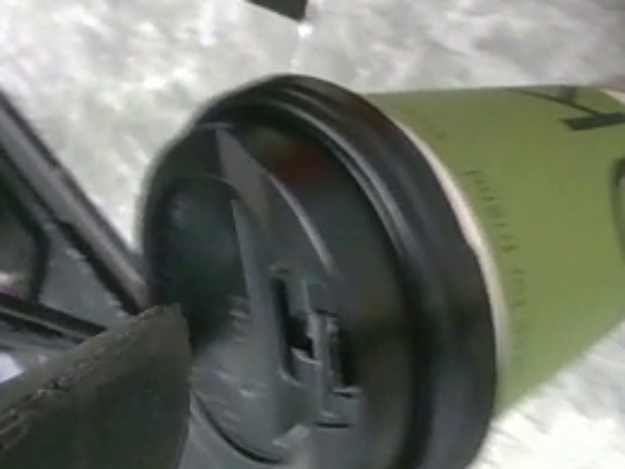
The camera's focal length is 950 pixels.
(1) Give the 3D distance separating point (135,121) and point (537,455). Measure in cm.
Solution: 25.0cm
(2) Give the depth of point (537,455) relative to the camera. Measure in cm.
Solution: 30.7cm
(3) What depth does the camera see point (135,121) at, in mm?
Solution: 458mm
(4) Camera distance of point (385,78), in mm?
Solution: 320mm
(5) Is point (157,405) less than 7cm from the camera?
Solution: No
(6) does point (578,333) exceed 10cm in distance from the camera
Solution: Yes
